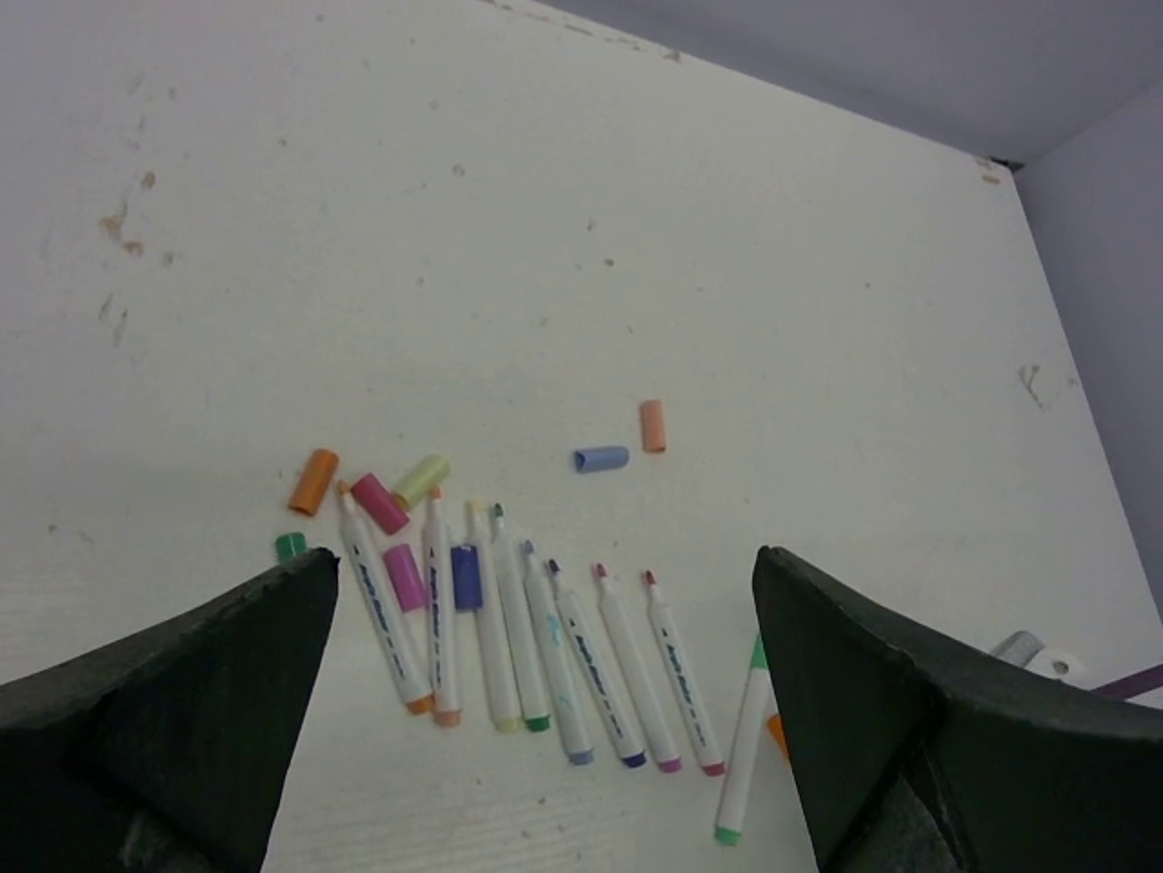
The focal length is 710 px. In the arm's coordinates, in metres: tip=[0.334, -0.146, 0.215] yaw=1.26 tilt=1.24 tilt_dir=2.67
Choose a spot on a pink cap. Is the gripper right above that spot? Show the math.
Pink cap: pixel (377, 501)
Spot straight below the gripper: (376, 638)
Gap right in the picture ≈ -0.007 m
Gap up in the picture ≈ 0.063 m
Picture right, in the arm's axes = (cos(yaw), sin(yaw)) = (cos(1.26), sin(1.26)) = (0.306, 0.952)
Picture up, in the arm's axes = (-sin(yaw), cos(yaw)) = (-0.952, 0.306)
Move = gap right * picture right + gap up * picture up = -0.007 * (0.306, 0.952) + 0.063 * (-0.952, 0.306) = (-0.062, 0.013) m
Target = tip + move = (0.334, -0.146) + (-0.062, 0.013) = (0.272, -0.133) m
Distance to move = sqrt((-0.062)^2 + 0.013^2) = 0.063 m
Lined up (within 0.02 m)? 0.063 >= 0.02, so no
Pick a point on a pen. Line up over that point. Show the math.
Pen: pixel (386, 613)
Spot straight below the gripper: (376, 638)
Gap right in the picture ≈ 0.003 m
Gap up in the picture ≈ 0.011 m
Picture right, in the arm's axes = (cos(yaw), sin(yaw)) = (cos(1.26), sin(1.26)) = (0.306, 0.952)
Picture up, in the arm's axes = (-sin(yaw), cos(yaw)) = (-0.952, 0.306)
Move = gap right * picture right + gap up * picture up = 0.003 * (0.306, 0.952) + 0.011 * (-0.952, 0.306) = (-0.010, 0.006) m
Target = tip + move = (0.334, -0.146) + (-0.010, 0.006) = (0.324, -0.140) m
Distance to move = sqrt((-0.010)^2 + 0.006^2) = 0.012 m
Lined up already (within 0.02 m)? 0.012 < 0.02, so yes
